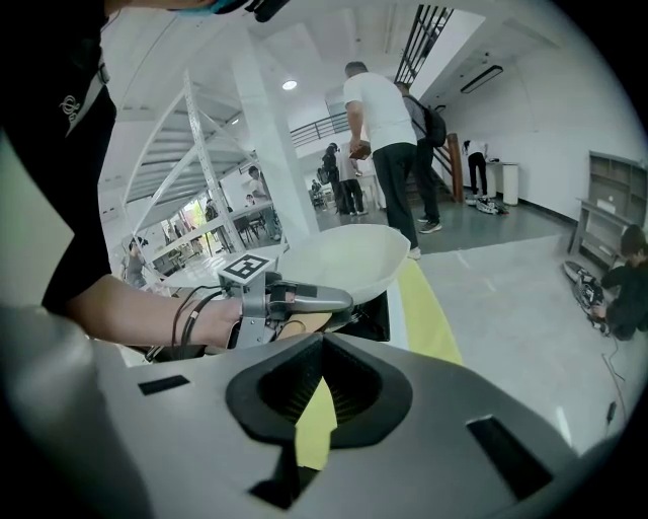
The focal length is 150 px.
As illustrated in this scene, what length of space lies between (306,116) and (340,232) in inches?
284.03

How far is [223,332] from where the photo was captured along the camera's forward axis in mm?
167

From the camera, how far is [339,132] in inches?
198.21

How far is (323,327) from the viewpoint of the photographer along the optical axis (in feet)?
0.628

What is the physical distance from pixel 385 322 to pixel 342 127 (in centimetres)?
709.2

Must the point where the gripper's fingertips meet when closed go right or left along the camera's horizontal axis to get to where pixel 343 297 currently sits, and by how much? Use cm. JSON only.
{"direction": "right", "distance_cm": 3.6}

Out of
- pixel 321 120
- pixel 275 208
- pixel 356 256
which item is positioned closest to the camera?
pixel 356 256

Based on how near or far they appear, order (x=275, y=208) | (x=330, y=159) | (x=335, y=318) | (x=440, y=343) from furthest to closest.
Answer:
1. (x=330, y=159)
2. (x=275, y=208)
3. (x=440, y=343)
4. (x=335, y=318)

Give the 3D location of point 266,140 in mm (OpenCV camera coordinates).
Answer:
(-391, -834, 895)

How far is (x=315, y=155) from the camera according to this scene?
5487 mm

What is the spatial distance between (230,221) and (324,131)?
658.6cm

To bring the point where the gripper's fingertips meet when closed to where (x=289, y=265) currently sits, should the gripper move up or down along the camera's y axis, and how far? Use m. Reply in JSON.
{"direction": "up", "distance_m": 0.035}

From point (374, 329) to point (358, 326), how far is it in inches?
1.23

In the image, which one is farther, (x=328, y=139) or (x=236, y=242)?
(x=328, y=139)

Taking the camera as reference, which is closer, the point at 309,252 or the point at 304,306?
the point at 304,306

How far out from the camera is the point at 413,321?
353 millimetres

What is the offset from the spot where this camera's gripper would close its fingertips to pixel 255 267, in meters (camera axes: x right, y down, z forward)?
(-0.093, -0.039, 0.114)

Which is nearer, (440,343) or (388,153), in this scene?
(440,343)

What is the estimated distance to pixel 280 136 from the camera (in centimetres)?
89.0

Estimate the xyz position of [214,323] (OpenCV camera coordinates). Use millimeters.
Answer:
(-147, 89, 174)

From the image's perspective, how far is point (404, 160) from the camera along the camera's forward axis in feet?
2.836

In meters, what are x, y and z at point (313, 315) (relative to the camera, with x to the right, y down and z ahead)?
(-0.011, 0.075, 0.193)

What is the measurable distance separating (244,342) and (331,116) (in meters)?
7.367

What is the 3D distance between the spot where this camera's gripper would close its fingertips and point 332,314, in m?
0.119

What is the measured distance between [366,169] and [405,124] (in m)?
2.447

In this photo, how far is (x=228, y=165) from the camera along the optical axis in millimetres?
1064

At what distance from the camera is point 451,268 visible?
1.019 m
